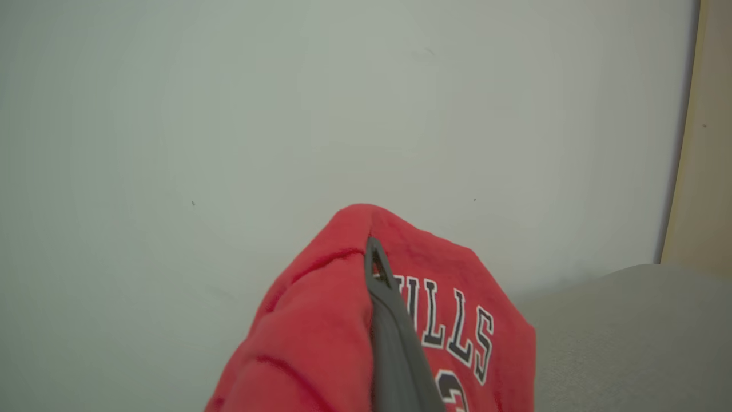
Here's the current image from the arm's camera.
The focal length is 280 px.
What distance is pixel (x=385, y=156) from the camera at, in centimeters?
52.2 centimeters

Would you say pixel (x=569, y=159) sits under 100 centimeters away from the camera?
yep

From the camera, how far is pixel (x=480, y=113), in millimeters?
559 millimeters

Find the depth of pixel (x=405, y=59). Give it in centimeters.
49.3 centimeters

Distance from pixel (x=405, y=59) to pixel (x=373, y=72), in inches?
2.6 inches

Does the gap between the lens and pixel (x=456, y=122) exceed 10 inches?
yep

